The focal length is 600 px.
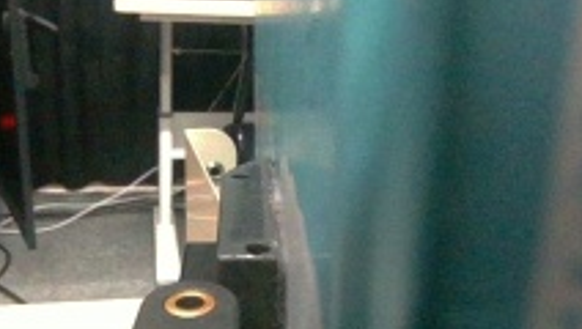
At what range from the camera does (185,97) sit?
1812 mm

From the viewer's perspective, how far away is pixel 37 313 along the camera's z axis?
1.334ft

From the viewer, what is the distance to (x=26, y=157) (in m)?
1.385

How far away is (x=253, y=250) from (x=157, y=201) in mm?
1974

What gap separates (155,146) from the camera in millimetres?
1991

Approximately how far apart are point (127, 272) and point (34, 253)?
302 mm

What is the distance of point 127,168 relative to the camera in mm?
2007

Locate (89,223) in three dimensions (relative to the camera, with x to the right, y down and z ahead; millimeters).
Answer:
(-665, 194, 1910)

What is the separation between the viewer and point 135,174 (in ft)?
6.614

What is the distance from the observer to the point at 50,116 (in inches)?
74.78

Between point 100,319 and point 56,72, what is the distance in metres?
1.611

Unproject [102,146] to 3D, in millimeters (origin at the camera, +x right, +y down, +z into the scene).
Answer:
(-633, -59, 1965)

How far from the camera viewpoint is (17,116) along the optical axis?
136.8 cm

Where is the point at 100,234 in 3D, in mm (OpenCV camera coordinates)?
(-608, 223, 1847)

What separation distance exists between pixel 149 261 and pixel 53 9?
0.815 meters

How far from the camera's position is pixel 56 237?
1.797 metres
